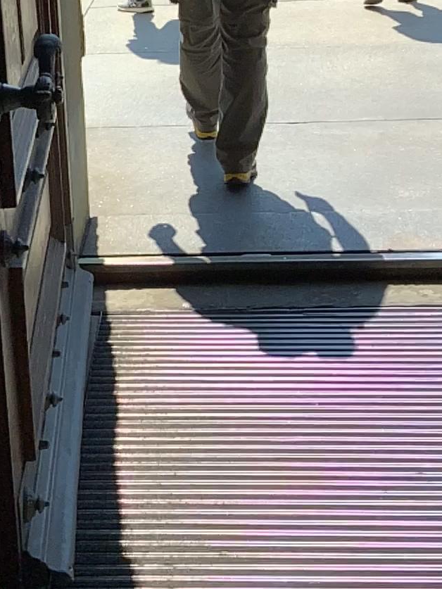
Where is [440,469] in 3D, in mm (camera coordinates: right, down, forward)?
(459, 362, 2448)

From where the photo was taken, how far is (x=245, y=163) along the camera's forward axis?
12.9ft

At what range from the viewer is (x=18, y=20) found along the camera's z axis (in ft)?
5.78

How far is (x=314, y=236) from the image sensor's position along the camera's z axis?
3435mm

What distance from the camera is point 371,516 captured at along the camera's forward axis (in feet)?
7.55

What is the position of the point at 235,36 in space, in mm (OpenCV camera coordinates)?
(52, -898, 3853)

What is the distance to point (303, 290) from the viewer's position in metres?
3.19

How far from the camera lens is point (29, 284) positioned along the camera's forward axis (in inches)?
77.6

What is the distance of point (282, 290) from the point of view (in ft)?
10.5

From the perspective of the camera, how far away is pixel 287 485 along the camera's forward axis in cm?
239

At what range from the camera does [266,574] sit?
2151 millimetres
